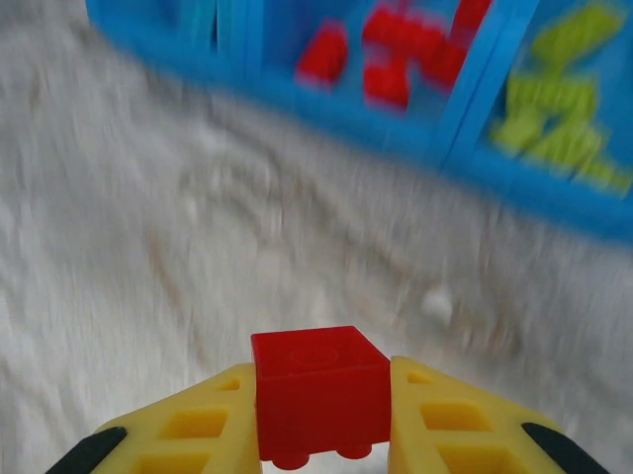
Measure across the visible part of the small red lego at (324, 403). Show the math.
Real size ≈ 3.2 cm
Edge pixels: (318, 328), (328, 450)
Size in pixels = √((328 − 318)² + (450 − 328)²) = 122 px
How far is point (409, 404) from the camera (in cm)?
7.0
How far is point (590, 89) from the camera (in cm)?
29.2
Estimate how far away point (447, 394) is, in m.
0.073
